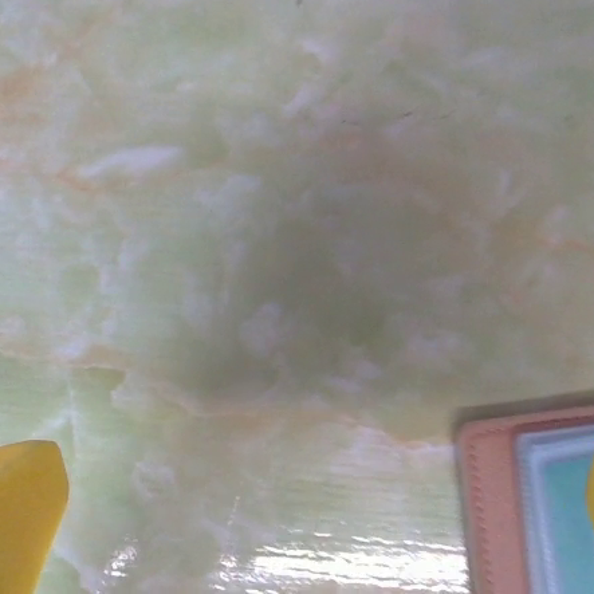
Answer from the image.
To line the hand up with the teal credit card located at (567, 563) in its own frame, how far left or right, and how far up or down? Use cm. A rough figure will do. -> right: 7 and down: 7
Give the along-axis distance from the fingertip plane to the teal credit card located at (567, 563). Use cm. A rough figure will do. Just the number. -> 2
